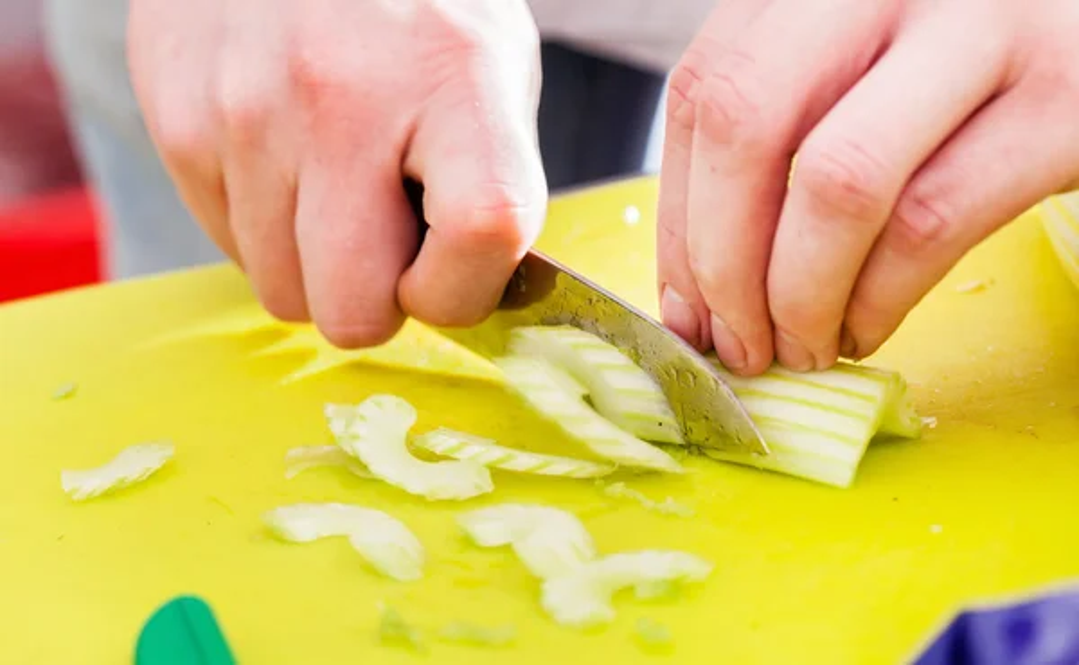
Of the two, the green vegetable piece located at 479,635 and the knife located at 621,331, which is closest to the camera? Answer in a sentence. Checking the green vegetable piece located at 479,635 against the knife located at 621,331, the one with less depth is the green vegetable piece.
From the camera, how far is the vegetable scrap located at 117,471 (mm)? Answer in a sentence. From the lens, the vegetable scrap located at 117,471 is about 457mm away.
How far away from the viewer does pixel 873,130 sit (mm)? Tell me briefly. The estimated depth of pixel 873,130 from the camera is 405mm.
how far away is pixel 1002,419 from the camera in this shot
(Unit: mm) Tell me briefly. The distance from the camera to pixel 1002,419 is 462mm.
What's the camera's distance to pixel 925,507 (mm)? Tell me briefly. The camera is separated from pixel 925,507 by 430mm.
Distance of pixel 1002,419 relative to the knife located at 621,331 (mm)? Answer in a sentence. The direct distance between the knife located at 621,331 and pixel 1002,419 works out to 92mm.
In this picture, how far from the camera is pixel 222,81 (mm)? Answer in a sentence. By my estimate, pixel 222,81 is 491mm from the camera.
